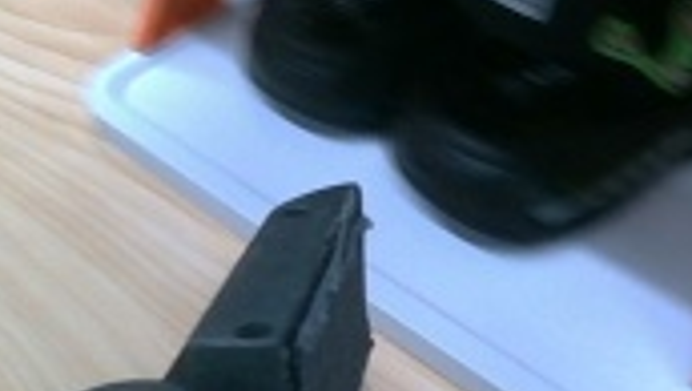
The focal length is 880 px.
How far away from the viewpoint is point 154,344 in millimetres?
261

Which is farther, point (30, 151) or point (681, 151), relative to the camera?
point (30, 151)

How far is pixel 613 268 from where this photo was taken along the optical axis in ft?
0.817

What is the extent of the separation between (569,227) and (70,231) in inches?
6.19

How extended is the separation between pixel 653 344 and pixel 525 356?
3.5 centimetres

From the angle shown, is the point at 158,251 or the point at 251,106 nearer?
the point at 158,251

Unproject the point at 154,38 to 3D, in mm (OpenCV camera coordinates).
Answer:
(-68, -58, 338)

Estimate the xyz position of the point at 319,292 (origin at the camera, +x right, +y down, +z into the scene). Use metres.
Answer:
(-0.002, 0.009, 0.081)

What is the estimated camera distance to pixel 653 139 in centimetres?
25.1

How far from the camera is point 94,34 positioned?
370mm

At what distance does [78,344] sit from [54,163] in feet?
0.262

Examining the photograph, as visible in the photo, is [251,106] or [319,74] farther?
[251,106]

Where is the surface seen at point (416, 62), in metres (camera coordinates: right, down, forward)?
(0.024, -0.044, 0.291)

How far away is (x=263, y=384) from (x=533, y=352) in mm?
174

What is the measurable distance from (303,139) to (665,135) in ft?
0.395

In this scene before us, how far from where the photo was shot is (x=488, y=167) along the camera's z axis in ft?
0.824

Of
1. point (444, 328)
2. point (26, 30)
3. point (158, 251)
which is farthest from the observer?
point (26, 30)

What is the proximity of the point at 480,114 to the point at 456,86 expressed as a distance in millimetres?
14

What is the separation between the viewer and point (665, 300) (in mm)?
239

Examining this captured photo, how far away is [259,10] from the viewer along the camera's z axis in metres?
0.311

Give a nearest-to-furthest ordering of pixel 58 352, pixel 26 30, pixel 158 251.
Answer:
pixel 58 352
pixel 158 251
pixel 26 30

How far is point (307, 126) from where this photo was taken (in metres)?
0.307

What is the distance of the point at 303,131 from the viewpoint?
30.6cm
